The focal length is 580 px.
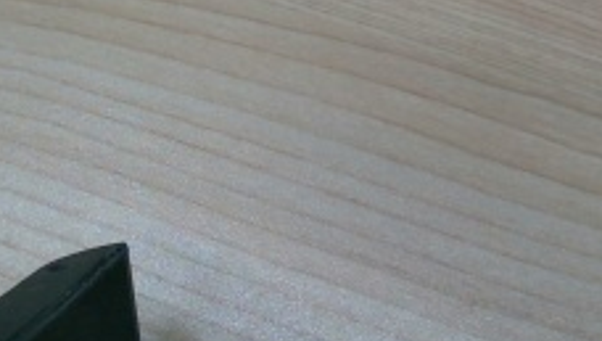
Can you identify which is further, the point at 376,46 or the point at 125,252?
the point at 376,46

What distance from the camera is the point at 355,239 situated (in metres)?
0.106

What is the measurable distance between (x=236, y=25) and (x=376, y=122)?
42mm

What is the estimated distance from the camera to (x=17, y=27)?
0.472ft

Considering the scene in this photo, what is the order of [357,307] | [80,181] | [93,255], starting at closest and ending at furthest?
[93,255]
[357,307]
[80,181]

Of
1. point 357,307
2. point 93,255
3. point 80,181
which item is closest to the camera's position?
point 93,255

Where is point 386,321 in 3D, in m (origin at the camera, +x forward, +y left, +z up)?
(0.098, -0.015, -0.026)

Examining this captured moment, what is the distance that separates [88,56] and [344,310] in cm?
8.3

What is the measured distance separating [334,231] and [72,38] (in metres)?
0.078

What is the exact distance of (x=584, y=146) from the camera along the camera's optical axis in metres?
0.112

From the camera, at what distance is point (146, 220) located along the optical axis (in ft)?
0.371

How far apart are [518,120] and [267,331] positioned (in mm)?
66

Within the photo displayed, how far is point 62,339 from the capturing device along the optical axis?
0.214 feet

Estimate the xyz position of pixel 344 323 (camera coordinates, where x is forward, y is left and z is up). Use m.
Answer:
(0.098, -0.008, -0.027)

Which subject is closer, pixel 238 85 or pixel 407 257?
pixel 407 257

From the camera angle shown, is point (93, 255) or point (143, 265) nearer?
point (93, 255)

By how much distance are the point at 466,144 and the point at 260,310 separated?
53mm

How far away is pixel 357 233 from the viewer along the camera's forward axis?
0.351ft

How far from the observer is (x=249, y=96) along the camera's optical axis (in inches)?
4.99

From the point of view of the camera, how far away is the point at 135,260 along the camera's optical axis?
109mm

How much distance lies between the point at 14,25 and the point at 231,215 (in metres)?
0.075

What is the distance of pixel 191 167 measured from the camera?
0.119m

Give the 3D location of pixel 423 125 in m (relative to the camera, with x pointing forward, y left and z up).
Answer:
(0.118, -0.026, 0.009)
